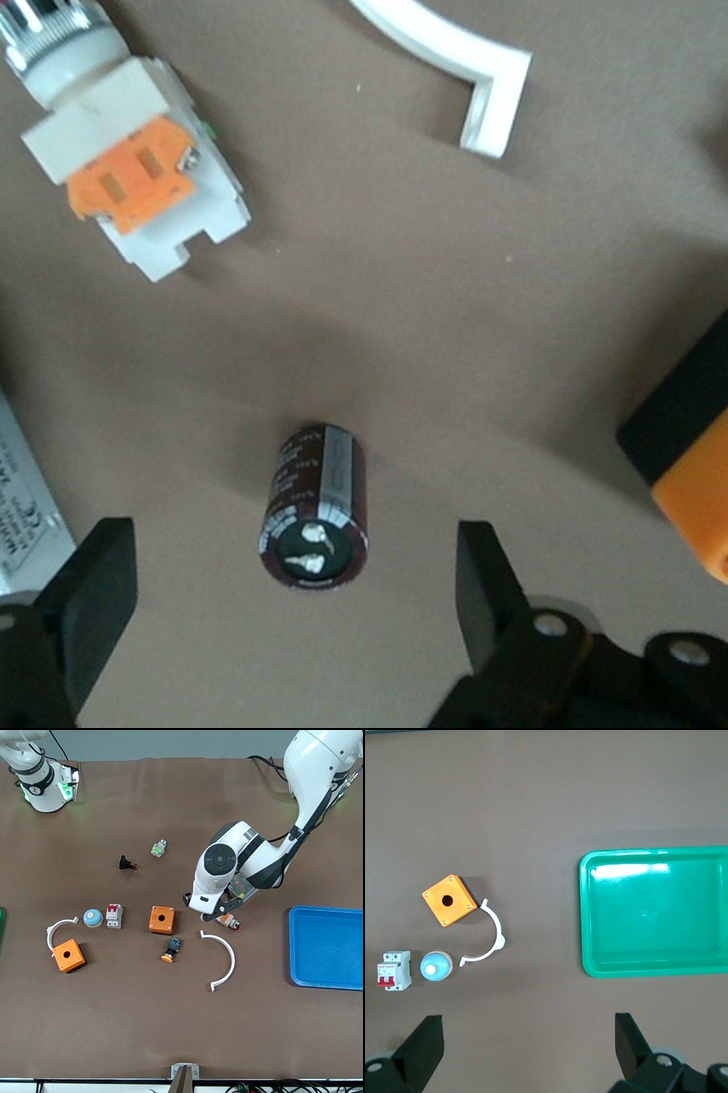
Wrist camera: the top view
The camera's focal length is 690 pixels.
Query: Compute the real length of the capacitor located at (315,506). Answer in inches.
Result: 2.0 in.
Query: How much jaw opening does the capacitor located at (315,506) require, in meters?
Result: 0.027 m.
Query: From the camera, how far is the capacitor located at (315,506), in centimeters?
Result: 18.1 cm.
